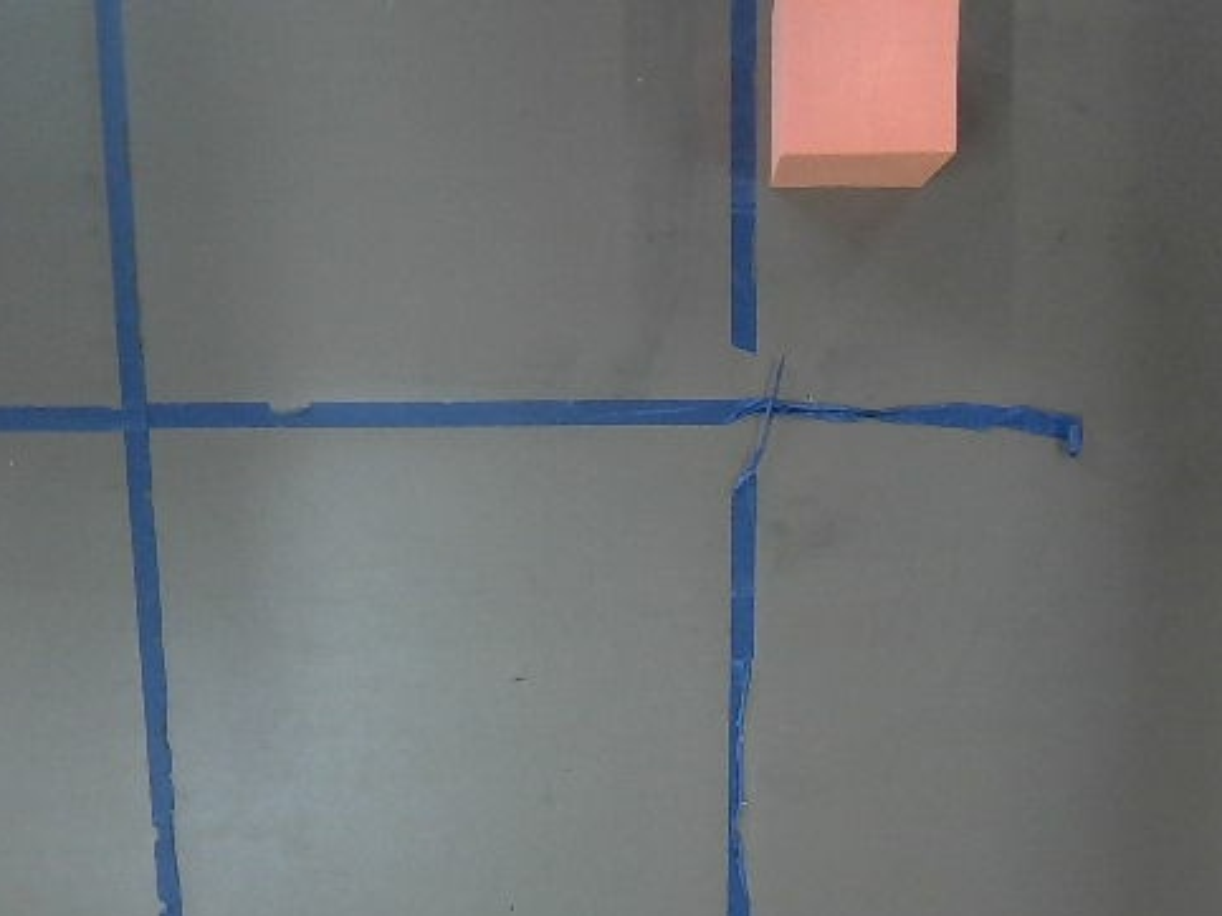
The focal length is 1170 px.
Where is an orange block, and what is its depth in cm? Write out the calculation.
Position in the image: (866, 69)
Edges: (772, 93), (955, 93)
Apparent size = 955 - 772 = 183 px
Physical size ≈ 6.1 cm
Distance from the camera = focal length · physical size / apparent size = 1170 · 6.1 / 183 = 39.0 cm
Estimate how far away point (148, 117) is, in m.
0.453
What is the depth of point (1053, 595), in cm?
48.5
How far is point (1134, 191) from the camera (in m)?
0.458
